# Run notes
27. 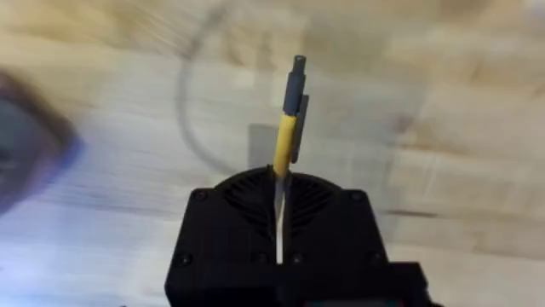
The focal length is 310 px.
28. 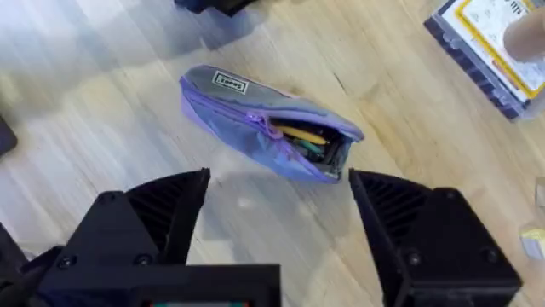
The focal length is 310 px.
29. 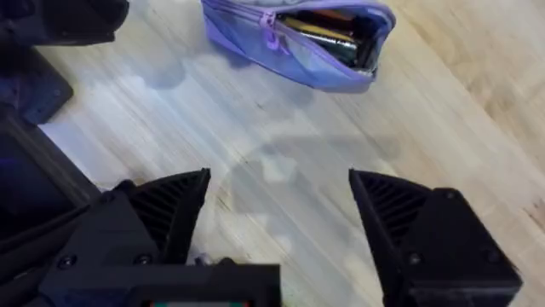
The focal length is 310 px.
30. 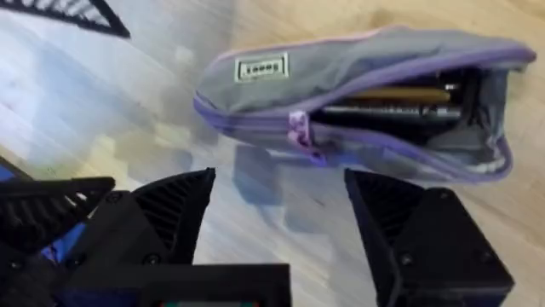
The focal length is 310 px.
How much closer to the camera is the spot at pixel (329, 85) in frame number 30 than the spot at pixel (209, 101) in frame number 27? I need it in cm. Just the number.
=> 5.4
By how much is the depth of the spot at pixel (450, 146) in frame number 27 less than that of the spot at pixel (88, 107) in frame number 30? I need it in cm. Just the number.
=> 6.4
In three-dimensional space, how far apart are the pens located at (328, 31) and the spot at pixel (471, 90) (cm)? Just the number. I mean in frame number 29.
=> 20.5
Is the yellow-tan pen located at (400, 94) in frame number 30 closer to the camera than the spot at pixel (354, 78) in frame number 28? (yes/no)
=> Yes
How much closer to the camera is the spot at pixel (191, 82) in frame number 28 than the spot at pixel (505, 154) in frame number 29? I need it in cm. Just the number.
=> 7.2
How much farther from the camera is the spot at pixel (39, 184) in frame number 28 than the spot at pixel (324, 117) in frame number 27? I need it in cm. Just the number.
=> 13.5
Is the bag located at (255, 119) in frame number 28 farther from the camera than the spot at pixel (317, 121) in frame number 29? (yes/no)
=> No
